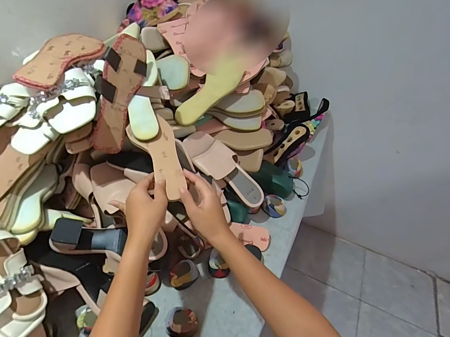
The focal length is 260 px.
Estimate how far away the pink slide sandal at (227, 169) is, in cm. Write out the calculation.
Edge pixels: (183, 139), (263, 199)
Physical span ≈ 25.3 cm
Apparent span = √((263 − 183)² + (199 − 139)²) = 100 px
Distance = focal length × physical span ÷ apparent span = 260 × 25.3 ÷ 100 = 65.8 cm
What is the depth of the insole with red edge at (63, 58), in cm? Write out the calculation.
Edge pixels: (19, 83), (91, 37)
Physical span ≈ 16.7 cm
Apparent span = √((91 − 19)² + (83 − 37)²) = 85 px
Distance = focal length × physical span ÷ apparent span = 260 × 16.7 ÷ 85 = 51.1 cm
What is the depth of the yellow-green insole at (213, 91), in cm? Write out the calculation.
Edge pixels: (241, 58), (181, 125)
Physical span ≈ 22.1 cm
Apparent span = √((241 − 181)² + (125 − 58)²) = 90 px
Distance = focal length × physical span ÷ apparent span = 260 × 22.1 ÷ 90 = 63.8 cm
